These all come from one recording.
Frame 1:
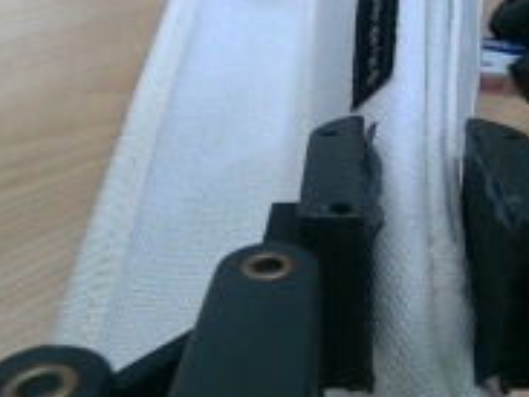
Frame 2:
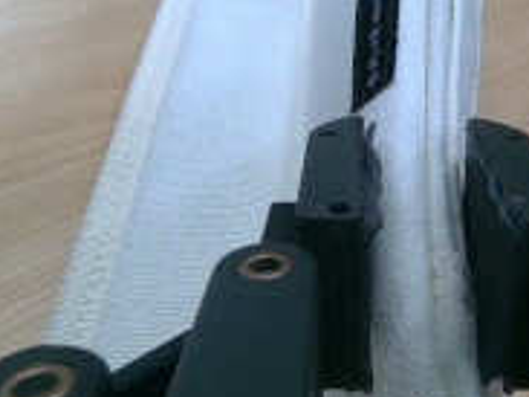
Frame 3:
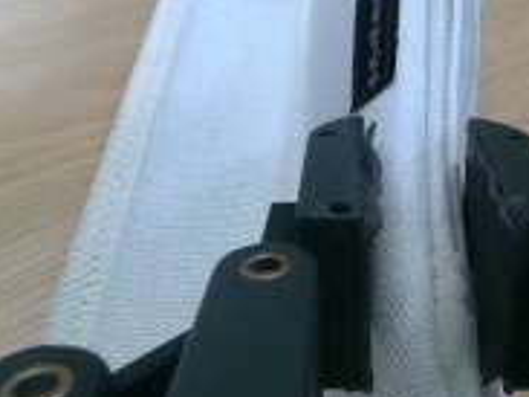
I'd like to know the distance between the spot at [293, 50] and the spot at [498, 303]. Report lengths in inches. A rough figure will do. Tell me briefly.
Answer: Approximately 6 in.
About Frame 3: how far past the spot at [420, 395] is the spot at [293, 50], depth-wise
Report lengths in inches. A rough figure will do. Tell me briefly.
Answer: Around 5 in, I think.
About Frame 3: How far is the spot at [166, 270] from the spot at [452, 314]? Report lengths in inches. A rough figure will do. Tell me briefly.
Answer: 4 in
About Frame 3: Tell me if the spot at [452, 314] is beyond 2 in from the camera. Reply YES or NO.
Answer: YES
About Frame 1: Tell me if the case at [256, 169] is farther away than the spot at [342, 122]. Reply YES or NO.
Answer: YES
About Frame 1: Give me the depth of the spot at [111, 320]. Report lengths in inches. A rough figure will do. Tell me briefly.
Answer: It's 7 in away.
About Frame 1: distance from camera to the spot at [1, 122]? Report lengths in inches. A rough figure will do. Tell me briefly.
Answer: Looks like 8 in.
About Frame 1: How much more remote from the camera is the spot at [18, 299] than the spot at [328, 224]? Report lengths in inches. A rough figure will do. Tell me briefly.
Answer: By about 4 in.
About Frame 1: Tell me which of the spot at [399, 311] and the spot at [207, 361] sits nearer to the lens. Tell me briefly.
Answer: The spot at [207, 361], by the look of it.
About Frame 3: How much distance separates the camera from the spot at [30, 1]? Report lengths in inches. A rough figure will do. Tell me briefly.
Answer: Its depth is about 10 in.
